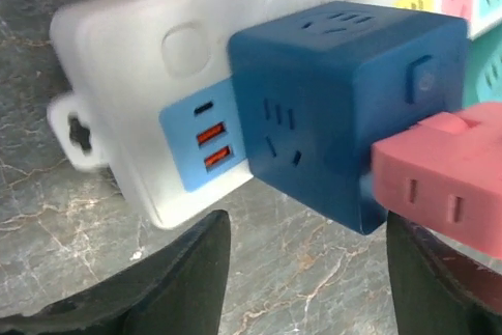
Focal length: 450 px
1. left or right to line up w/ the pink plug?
Right for the pink plug.
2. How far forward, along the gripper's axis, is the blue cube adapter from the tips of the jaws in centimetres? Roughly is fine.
About 1 cm, forward only.
